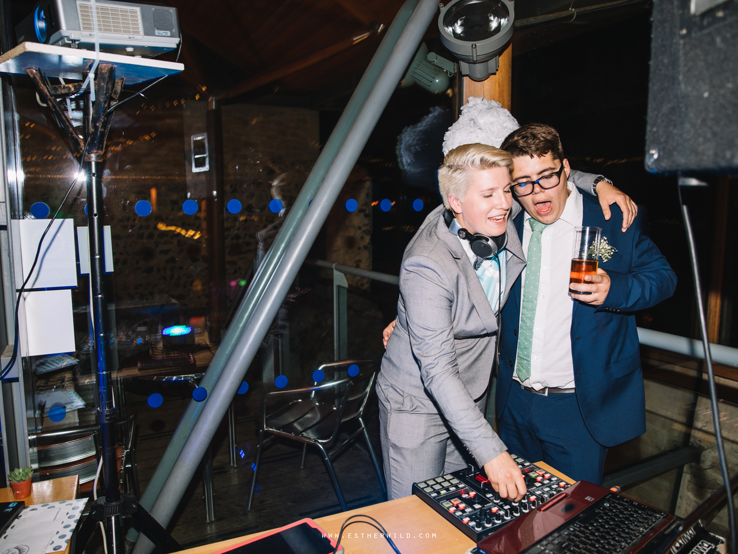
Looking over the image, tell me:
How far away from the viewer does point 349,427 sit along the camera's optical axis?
363 cm

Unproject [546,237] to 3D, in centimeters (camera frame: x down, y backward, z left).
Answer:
(-14, -166, -64)

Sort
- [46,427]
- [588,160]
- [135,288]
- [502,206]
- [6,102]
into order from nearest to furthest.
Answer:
[502,206]
[6,102]
[46,427]
[135,288]
[588,160]

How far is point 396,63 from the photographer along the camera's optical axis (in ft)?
6.93

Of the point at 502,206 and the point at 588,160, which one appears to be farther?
the point at 588,160

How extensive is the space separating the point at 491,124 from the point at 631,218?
2.11 ft

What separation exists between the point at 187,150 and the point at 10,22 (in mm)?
1226

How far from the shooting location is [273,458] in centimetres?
347

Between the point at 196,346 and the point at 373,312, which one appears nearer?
the point at 196,346

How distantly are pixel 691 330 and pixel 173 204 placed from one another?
381cm

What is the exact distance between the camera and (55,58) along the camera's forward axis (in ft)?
4.24

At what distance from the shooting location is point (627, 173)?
3996 mm

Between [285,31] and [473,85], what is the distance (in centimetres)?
199

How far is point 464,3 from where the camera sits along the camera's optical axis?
1.98 metres

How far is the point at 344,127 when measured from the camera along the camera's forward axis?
2200mm

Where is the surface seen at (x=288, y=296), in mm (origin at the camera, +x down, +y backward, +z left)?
(165, -3868, 675)

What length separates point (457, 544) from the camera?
968mm

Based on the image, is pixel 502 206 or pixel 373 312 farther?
pixel 373 312

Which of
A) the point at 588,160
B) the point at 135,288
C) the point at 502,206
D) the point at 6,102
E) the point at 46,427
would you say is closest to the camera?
the point at 502,206

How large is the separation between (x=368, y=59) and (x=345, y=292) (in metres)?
1.86

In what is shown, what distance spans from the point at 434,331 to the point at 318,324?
2843 mm

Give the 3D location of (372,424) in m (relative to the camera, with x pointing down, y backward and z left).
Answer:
(1.29, -4.03, -0.03)

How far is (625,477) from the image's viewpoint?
6.71ft
